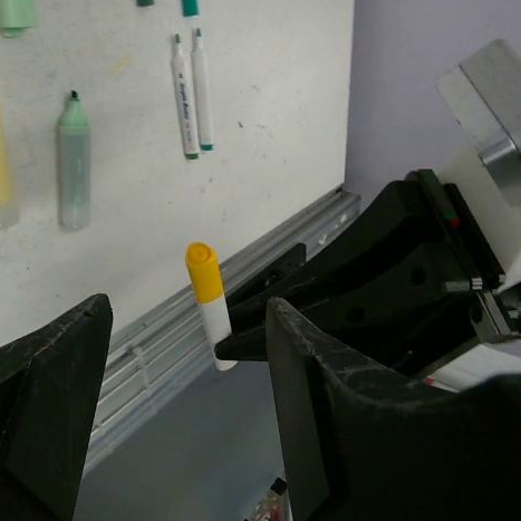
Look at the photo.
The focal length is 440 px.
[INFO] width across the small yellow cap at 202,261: 1.2cm
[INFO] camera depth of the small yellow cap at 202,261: 17.1cm
